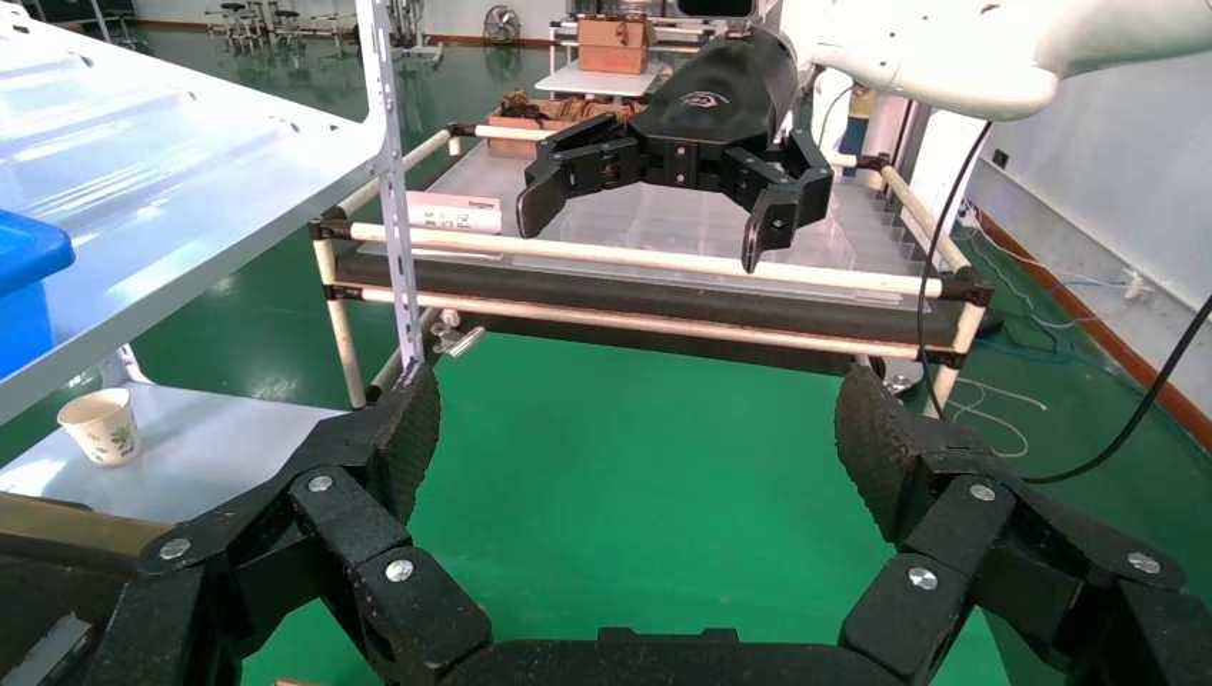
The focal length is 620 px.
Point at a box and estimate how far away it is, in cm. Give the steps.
Location: (612, 39)
Edge pixels: (578, 44), (647, 46)
Size in pixels = √((647 - 578)² + (46 - 44)²) = 69 px
True size ≈ 33.4 cm
Depth = focal length × true size / size in pixels = 620 × 33.4 / 69 = 300.1 cm
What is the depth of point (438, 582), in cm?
8.6
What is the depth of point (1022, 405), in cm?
217.2
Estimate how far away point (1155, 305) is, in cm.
222.7
